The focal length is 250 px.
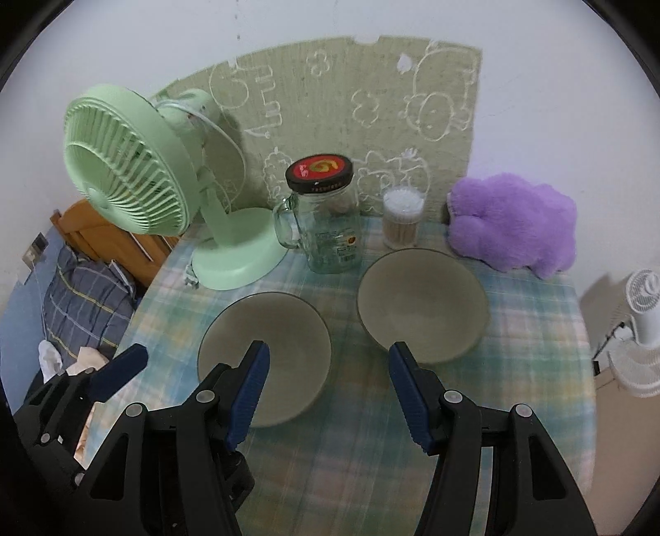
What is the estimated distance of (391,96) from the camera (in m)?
0.250

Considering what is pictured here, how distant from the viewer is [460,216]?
11.94 inches

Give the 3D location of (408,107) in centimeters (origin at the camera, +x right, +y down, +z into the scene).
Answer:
(10.3, -22.3, 25.6)

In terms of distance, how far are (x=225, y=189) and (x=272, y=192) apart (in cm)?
9.3

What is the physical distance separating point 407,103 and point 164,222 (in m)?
0.317

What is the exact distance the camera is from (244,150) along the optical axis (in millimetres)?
356

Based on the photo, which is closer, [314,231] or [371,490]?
[371,490]

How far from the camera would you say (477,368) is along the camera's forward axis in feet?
0.766

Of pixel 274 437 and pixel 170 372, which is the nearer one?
pixel 274 437

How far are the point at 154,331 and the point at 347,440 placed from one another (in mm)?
310

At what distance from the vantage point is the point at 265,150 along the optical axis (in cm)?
35.2

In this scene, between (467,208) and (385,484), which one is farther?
(467,208)

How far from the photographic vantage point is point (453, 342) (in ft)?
0.663

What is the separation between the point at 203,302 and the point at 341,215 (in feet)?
0.761

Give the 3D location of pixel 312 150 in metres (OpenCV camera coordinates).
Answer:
(-0.024, -0.195, 0.340)

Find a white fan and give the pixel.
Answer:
(644, 305)

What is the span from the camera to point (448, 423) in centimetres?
6.2

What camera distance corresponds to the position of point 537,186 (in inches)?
9.59
